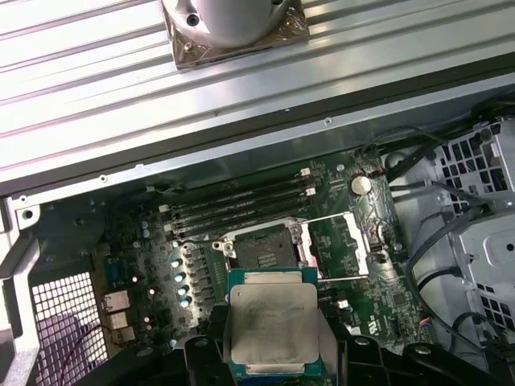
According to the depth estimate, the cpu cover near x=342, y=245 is 33cm from the camera.
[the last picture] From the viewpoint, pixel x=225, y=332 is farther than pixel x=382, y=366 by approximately 4cm.
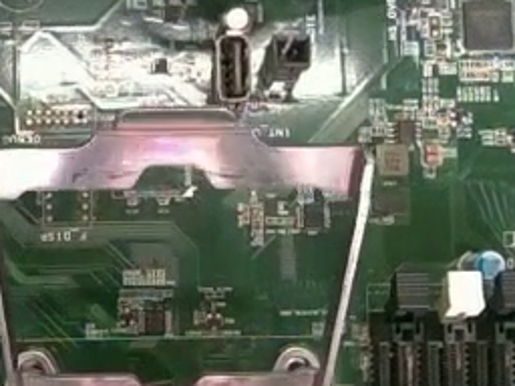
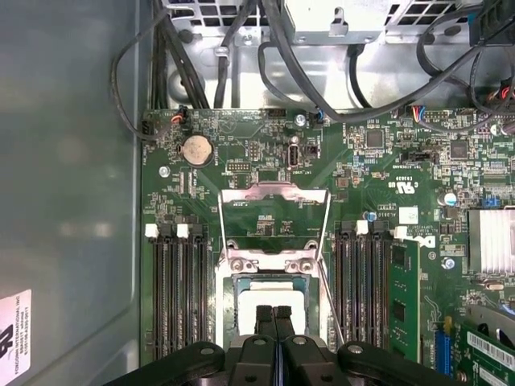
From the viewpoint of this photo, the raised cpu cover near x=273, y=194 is 22cm away.
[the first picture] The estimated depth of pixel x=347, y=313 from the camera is 32cm.
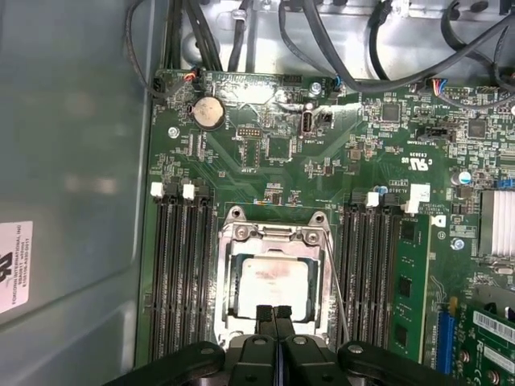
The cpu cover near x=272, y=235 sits 21cm from the camera.
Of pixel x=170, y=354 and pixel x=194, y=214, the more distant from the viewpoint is pixel x=194, y=214.
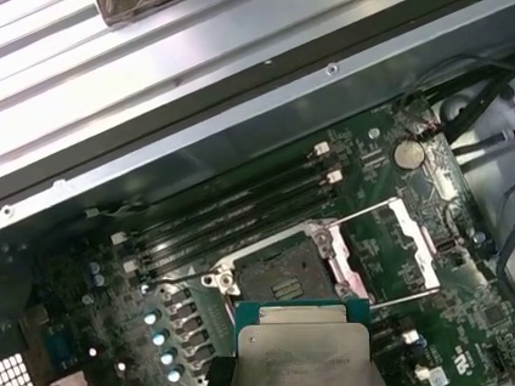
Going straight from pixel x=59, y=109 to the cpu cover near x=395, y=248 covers 27cm.
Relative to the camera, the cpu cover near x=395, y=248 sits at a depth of 33cm.
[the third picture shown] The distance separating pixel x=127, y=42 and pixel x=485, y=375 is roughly 29cm.
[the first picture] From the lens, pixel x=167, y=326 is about 33cm away.
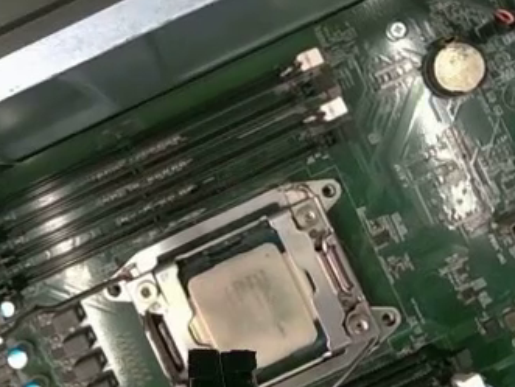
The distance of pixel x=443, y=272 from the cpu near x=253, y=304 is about 8cm.
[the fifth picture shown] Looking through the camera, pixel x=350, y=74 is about 19cm away.
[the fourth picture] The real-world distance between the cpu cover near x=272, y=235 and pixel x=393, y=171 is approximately 9cm.
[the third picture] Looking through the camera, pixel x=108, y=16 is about 18cm away.
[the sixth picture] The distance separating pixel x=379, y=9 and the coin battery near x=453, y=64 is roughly 4cm.
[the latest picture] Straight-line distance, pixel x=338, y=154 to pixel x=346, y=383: 9cm.
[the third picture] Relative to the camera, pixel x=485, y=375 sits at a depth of 17cm.
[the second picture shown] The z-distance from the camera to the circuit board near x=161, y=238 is 17cm.
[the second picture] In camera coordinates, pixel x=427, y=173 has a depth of 18cm.
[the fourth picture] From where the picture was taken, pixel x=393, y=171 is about 21cm away.
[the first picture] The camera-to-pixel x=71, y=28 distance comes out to 38cm.
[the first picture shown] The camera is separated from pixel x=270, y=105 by 36cm.
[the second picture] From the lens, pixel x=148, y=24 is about 18cm away.
